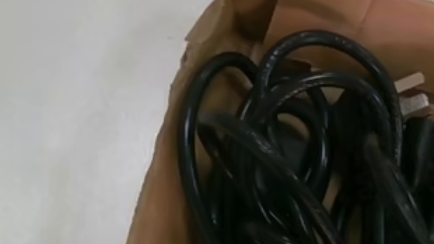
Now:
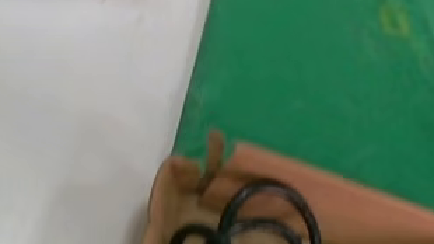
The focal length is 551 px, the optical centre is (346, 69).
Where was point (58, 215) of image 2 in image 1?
out of view
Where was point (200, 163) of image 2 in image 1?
out of view
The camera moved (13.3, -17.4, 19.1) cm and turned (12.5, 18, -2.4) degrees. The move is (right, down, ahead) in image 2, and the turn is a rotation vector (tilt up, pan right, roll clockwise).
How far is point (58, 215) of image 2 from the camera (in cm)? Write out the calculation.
Same point in image 1: out of view, so can't triangulate
Estimated depth: about 28.1 cm
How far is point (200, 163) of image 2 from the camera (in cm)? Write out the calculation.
Same point in image 1: out of view, so can't triangulate
Estimated depth: about 29.2 cm
